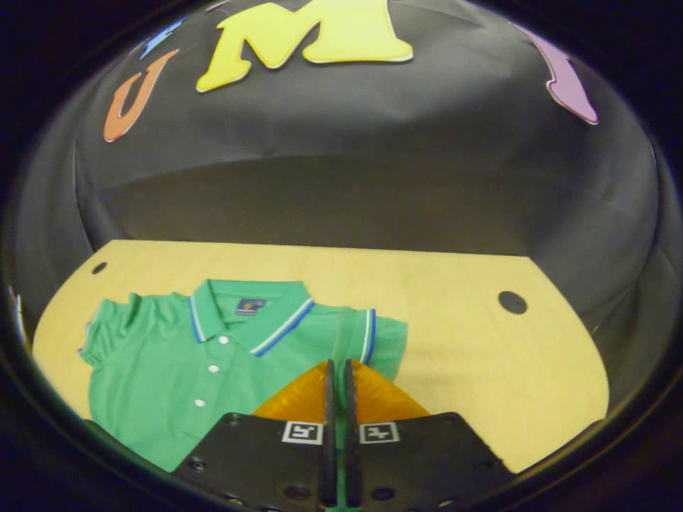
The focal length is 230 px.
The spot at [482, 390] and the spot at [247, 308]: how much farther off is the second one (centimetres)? ~9.9 cm
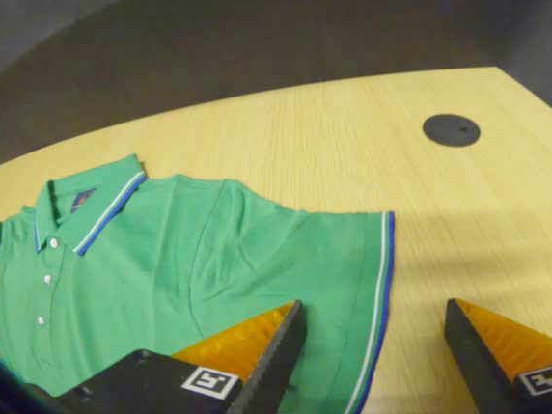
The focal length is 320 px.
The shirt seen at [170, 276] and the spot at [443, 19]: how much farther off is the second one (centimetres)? ~4.3 cm
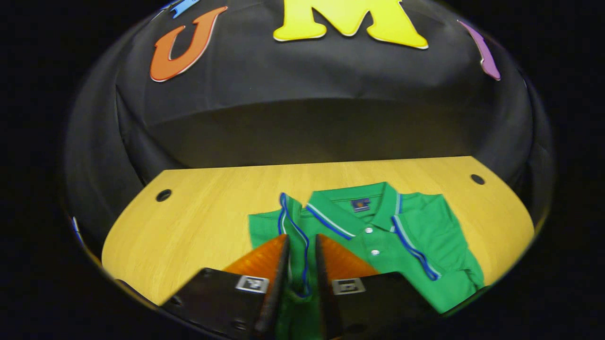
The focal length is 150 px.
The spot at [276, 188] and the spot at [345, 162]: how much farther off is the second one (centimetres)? ~7.7 cm
